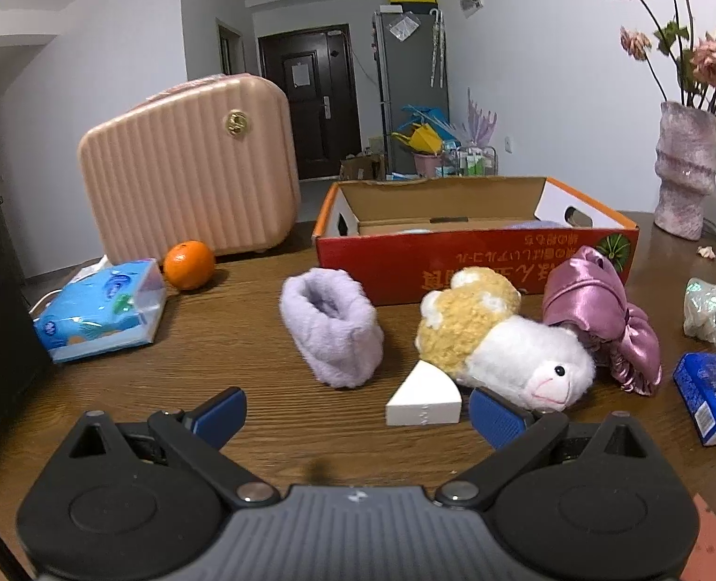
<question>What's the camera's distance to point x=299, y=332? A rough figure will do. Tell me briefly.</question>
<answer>Roughly 23 cm from the viewpoint.</answer>
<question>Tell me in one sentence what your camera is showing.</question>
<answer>My black gripper is in front of a wooden table holding a plush toy, a white wedge-shaped block, fabric items, an orange fruit, an open cardboard box and a pink case.</answer>
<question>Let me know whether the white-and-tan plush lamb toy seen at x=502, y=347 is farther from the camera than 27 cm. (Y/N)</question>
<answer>N</answer>
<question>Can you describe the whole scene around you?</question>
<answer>I'm looking across a brown wooden table with a soft lavender item, a plush toy, a white wedge-shaped block and a shiny pink satin item near an open red and orange box. A pink ribbed case, an orange fruit and a blue package sit to the left, and a vase of flowers stands to the right. Behind the table are white walls, a dark door and a tall grey cabinet or fridge.</answer>
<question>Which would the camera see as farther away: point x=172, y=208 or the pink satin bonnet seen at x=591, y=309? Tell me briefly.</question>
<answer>Point x=172, y=208 is the more distant one.</answer>
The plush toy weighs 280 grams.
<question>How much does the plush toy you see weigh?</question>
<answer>280 grams</answer>
